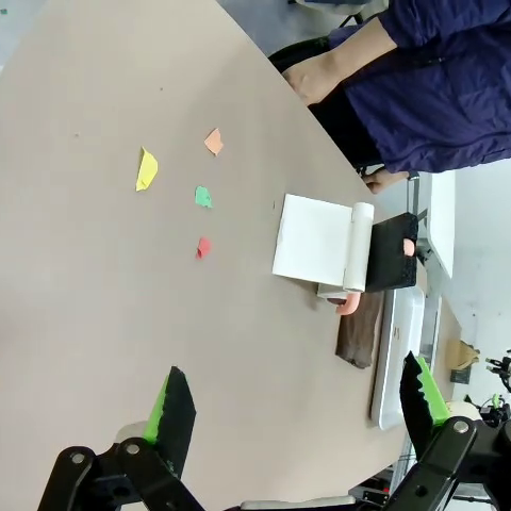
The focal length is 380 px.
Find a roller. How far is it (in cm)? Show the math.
Location: (360, 247)
Edge pixels: (353, 291), (364, 202)
Size in pixels = √((364 - 353)² + (291 - 202)²) = 90 px
Physical size ≈ 11.0 cm
Distance = focal length × physical size / size in pixels = 380 × 11.0 / 90 = 46.4 cm
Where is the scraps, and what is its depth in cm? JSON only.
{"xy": [148, 169], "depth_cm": 29.6}
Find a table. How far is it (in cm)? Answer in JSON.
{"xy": [59, 319], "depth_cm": 23.7}
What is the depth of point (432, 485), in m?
0.072
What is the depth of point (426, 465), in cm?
7.8
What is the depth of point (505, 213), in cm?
349.7
